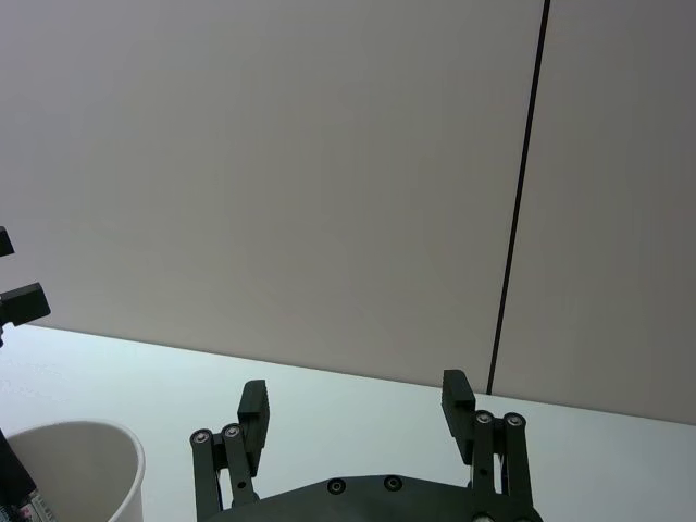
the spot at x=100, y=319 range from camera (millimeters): 527
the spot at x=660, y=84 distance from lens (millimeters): 301
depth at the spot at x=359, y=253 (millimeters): 406
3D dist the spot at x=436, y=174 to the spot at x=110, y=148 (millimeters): 328
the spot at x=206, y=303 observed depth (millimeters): 475
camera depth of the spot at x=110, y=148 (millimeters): 435
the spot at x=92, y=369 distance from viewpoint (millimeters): 472
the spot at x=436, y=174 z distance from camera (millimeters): 362
